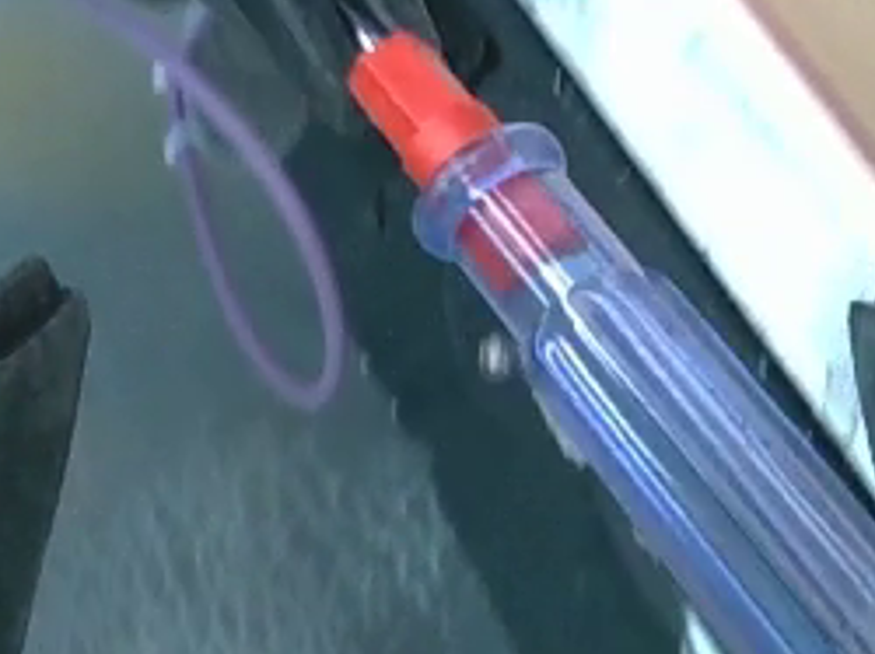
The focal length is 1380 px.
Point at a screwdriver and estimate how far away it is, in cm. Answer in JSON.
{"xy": [771, 550], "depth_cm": 12.9}
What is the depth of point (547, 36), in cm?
47.6
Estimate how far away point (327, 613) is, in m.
0.485
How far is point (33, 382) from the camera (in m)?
0.134
